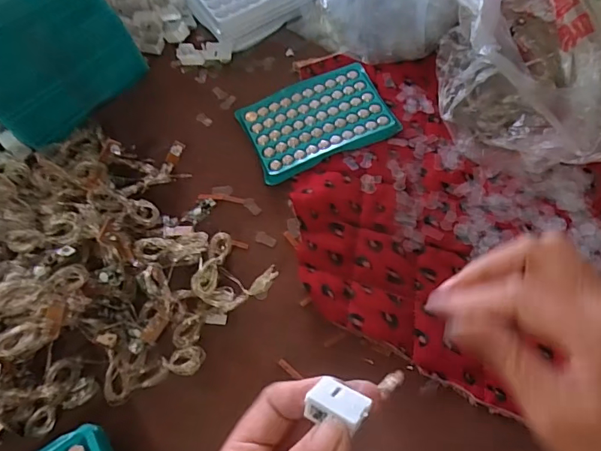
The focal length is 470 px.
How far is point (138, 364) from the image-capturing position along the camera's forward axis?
13.48 inches

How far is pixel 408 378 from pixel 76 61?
394 mm

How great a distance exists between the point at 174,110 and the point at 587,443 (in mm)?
423

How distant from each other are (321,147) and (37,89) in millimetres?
254

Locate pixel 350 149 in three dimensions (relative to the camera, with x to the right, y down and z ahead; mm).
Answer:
(45, -67, 409)

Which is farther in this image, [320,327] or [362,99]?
[362,99]

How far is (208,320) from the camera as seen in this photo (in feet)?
1.17

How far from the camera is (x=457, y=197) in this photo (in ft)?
1.23

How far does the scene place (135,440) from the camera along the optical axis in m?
0.33

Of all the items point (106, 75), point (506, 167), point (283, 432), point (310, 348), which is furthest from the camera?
point (106, 75)

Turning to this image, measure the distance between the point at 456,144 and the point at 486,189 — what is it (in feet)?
0.16

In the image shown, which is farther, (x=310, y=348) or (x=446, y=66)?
(x=446, y=66)

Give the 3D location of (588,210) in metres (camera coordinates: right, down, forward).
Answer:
(0.229, -0.012, 0.356)

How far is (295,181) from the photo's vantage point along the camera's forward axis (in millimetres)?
398

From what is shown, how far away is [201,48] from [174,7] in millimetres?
69

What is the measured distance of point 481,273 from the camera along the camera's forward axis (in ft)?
0.81

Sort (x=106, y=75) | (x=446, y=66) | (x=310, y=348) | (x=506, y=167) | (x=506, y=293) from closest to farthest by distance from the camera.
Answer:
(x=506, y=293), (x=310, y=348), (x=506, y=167), (x=446, y=66), (x=106, y=75)

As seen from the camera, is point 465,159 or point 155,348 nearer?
point 155,348

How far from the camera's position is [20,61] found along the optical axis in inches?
16.04

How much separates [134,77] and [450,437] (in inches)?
16.97

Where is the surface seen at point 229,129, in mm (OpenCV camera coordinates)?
(-67, -90, 448)

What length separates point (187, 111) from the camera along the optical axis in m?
0.46

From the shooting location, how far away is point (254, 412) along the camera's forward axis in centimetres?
25.1
